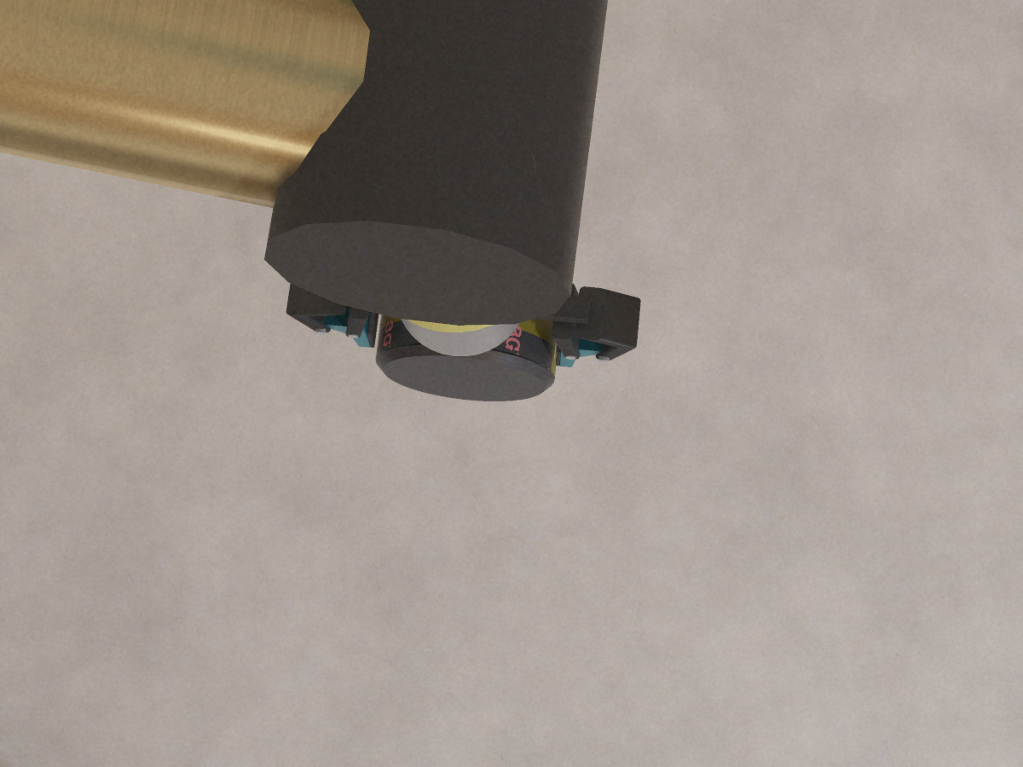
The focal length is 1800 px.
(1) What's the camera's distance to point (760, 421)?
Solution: 1139 millimetres
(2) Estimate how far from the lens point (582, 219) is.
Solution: 1175 millimetres
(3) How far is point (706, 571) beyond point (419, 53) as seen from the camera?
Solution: 560 millimetres
